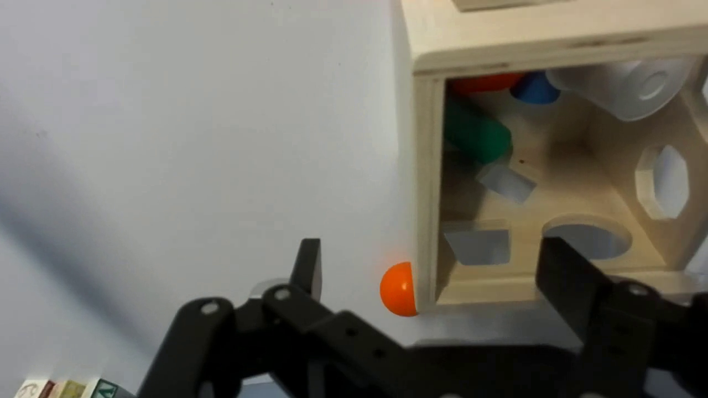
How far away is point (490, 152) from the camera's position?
26.6 cm

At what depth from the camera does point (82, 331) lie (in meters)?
0.488

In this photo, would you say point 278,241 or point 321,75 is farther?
point 278,241

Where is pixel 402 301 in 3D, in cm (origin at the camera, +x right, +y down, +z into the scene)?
(4.4, 9.4, 38.1)

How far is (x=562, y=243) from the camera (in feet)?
0.482

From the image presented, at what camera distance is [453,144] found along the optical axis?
0.278 meters

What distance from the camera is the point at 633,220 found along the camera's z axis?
236 mm

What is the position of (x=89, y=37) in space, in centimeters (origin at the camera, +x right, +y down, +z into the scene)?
(-17.1, -10.5, 26.1)

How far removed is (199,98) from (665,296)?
303mm

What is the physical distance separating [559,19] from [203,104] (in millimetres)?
241

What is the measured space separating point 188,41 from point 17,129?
0.161 metres

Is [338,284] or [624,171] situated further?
[338,284]

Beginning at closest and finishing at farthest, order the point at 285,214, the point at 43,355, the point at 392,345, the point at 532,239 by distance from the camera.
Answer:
the point at 392,345 < the point at 532,239 < the point at 285,214 < the point at 43,355

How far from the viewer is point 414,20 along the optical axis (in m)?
0.134

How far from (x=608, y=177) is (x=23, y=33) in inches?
15.21

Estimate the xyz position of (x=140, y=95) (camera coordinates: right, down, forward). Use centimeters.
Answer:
(-15.3, -7.5, 28.7)

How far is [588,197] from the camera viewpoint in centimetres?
25.3

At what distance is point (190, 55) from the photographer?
0.880 ft

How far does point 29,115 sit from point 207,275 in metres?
0.202

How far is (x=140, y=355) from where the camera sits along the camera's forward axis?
0.522m

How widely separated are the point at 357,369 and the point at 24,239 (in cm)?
43.6

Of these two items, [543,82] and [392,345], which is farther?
[543,82]

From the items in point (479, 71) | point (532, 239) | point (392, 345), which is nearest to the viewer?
point (392, 345)
